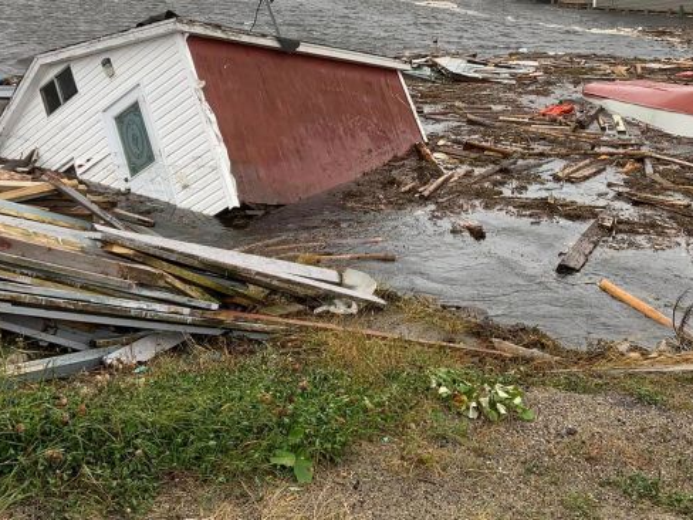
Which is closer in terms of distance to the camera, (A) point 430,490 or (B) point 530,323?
(A) point 430,490

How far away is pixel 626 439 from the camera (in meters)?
6.13

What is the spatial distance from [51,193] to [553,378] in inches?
355

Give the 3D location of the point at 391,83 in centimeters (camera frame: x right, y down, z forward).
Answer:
(109, -430, 1739)

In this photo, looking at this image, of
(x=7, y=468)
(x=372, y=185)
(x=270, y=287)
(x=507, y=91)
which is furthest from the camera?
(x=507, y=91)

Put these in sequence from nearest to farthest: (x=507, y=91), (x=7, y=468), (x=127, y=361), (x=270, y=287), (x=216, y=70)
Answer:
(x=7, y=468) < (x=127, y=361) < (x=270, y=287) < (x=216, y=70) < (x=507, y=91)

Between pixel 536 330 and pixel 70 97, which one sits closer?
pixel 536 330

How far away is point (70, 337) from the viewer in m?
7.99

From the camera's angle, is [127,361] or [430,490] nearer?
[430,490]

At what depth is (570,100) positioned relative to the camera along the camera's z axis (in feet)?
86.9

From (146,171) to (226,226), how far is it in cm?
196

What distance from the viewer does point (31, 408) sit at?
5.42 m

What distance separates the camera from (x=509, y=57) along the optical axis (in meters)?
38.5

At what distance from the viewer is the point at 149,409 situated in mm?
5781

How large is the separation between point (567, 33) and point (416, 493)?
51.6 m

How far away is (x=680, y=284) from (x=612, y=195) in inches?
188

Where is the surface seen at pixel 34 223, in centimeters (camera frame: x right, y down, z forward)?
(-407, -47, 964)

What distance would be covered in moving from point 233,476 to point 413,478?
1.38 meters

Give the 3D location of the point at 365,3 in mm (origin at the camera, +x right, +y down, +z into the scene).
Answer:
(1699, -22418, 62607)

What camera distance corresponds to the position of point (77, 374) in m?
7.31

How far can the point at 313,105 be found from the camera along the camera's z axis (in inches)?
589

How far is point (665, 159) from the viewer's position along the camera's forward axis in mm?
18017

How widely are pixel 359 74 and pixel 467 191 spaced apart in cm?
361
